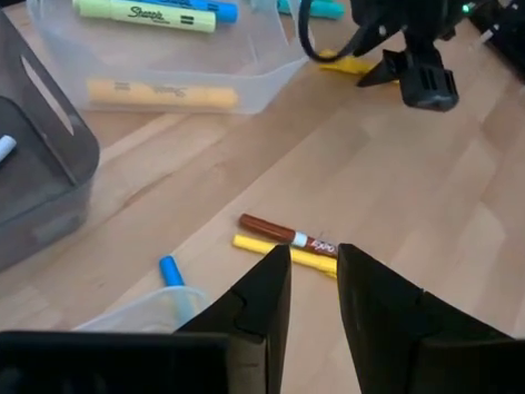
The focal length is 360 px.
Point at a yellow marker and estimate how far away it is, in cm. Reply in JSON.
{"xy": [108, 92], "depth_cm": 27.6}
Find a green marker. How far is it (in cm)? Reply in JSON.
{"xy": [150, 16], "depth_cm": 32.0}
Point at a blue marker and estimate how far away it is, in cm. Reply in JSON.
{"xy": [336, 11], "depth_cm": 43.4}
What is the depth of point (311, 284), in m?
0.298
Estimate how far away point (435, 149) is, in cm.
42.4
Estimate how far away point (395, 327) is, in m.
0.060
